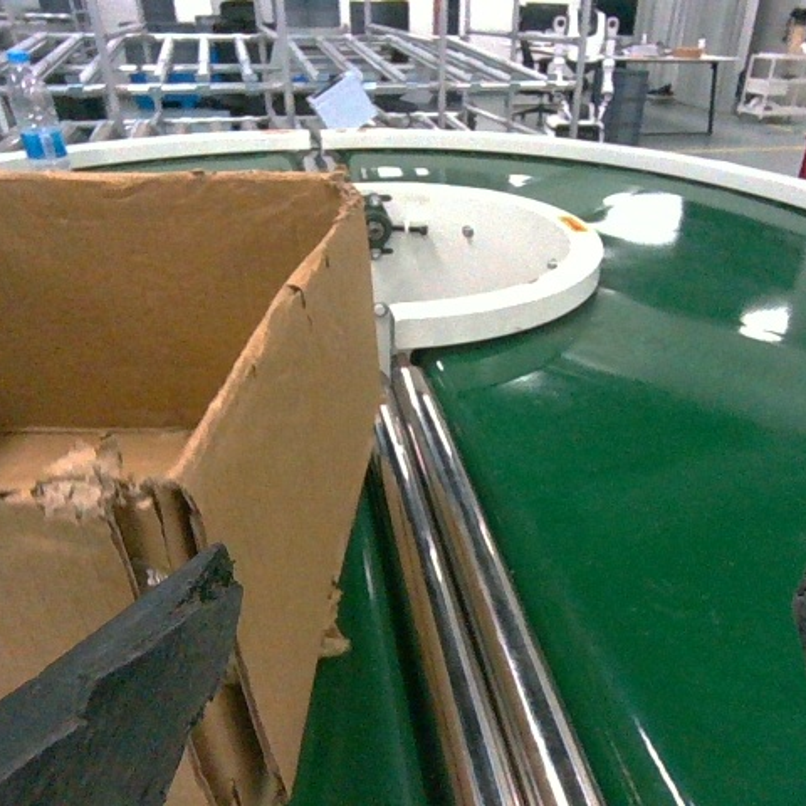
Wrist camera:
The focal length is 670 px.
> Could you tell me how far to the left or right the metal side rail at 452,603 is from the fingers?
Best guess: 0.014 m left.
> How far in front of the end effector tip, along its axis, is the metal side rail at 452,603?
I'd say 0.215 m.
